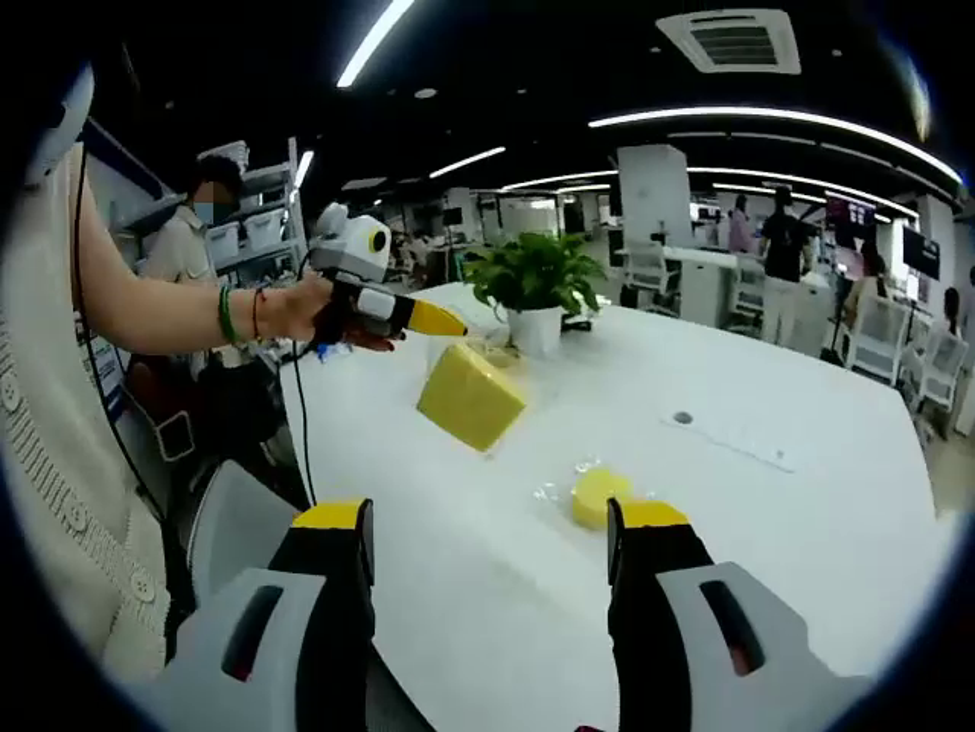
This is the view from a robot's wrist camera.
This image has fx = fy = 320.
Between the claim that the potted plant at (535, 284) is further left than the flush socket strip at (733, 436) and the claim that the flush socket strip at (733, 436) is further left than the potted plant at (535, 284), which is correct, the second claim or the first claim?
the first claim

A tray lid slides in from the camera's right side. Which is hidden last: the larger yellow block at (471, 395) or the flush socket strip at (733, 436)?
the larger yellow block

